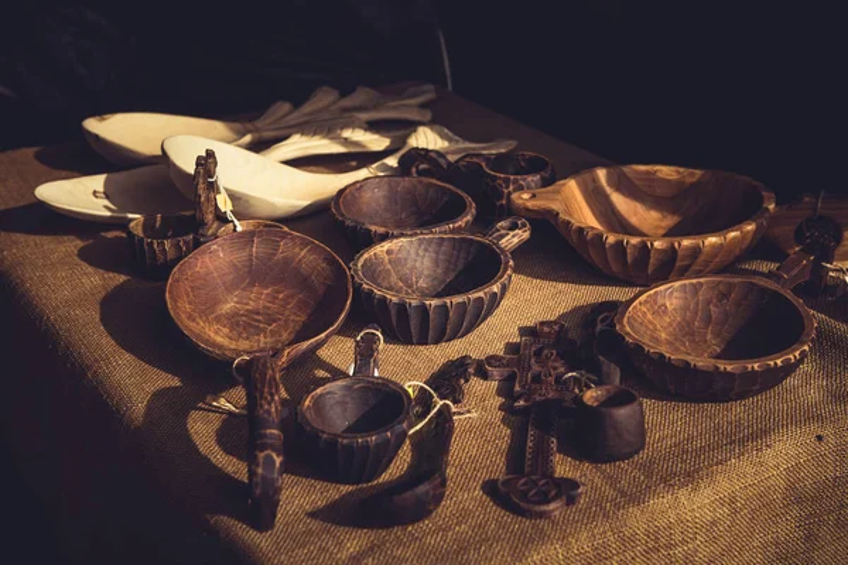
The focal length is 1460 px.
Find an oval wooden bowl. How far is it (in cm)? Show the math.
Pixel: (653, 219)
Edges: (515, 211), (763, 222)
Apparent span = sqrt((763 - 515)^2 + (222 - 211)^2) = 248 px
True span: about 19.5 cm
Distance = focal length * true span / apparent span = 1460 * 19.5 / 248 = 114.8 cm
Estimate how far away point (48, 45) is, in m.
1.48
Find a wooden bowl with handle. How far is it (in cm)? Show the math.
Pixel: (262, 326)
Edges: (259, 230), (265, 527)
Apparent span = sqrt((265 - 259)^2 + (527 - 230)^2) = 297 px
True span: about 21.6 cm
Distance = focal length * true span / apparent span = 1460 * 21.6 / 297 = 106.2 cm
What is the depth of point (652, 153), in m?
1.50
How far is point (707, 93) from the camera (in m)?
1.40
